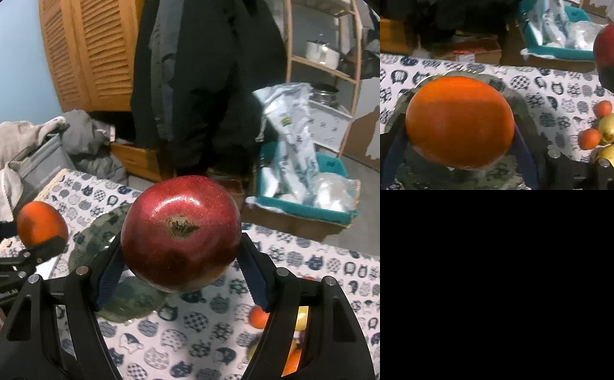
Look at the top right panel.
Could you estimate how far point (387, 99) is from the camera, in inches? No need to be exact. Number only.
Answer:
12
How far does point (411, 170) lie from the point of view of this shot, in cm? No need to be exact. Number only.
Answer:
27
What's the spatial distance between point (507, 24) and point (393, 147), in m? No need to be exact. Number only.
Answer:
0.72
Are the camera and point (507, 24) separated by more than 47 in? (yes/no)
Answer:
No.
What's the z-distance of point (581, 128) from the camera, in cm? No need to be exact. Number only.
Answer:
39
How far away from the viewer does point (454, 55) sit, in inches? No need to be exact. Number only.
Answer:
29
